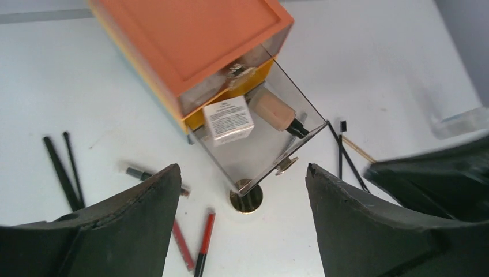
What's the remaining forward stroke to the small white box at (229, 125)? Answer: 0.140m.
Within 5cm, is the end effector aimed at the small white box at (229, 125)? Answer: No.
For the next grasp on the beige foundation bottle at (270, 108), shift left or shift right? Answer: Right.
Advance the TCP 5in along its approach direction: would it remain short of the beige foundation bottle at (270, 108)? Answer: Yes.
